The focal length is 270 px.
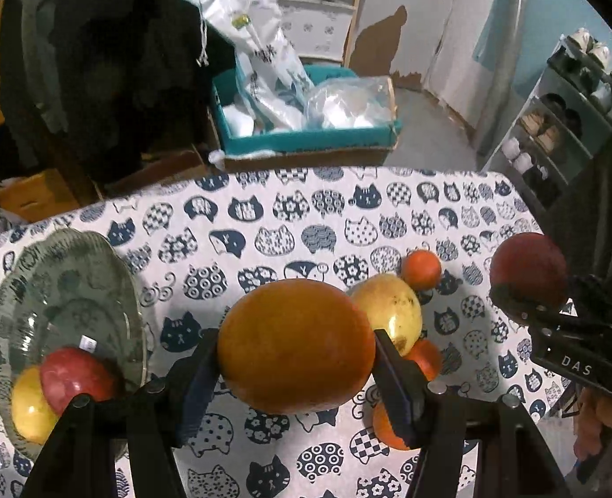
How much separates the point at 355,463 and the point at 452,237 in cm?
31.0

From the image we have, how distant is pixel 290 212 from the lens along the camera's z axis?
0.997 ft

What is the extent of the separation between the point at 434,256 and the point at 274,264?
17.4cm

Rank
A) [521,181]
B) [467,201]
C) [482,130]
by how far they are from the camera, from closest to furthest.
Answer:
[467,201], [521,181], [482,130]

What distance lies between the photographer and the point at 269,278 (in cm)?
26.0

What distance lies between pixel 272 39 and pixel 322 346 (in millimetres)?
578

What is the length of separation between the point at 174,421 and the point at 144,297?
0.659 feet

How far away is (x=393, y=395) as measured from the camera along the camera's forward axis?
7.9 cm

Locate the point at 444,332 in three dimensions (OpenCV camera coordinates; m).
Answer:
(0.159, 0.094, 0.272)

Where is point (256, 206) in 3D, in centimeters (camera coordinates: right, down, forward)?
(-5.4, -4.8, 29.7)

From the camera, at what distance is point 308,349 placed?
8.5 cm

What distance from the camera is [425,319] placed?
0.914 ft

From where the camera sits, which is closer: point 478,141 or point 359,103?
point 359,103

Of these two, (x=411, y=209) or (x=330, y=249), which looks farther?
(x=411, y=209)

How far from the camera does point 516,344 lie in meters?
0.270

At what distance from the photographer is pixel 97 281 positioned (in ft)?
0.743

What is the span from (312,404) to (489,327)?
1.000 ft

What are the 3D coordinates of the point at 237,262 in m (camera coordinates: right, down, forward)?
(-0.067, 0.013, 0.259)

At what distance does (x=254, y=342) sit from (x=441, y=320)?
0.267 m

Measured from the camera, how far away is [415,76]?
1462mm

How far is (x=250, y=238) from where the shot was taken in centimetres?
27.9

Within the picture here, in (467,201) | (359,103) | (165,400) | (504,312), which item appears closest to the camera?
(165,400)

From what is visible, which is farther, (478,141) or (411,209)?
(478,141)
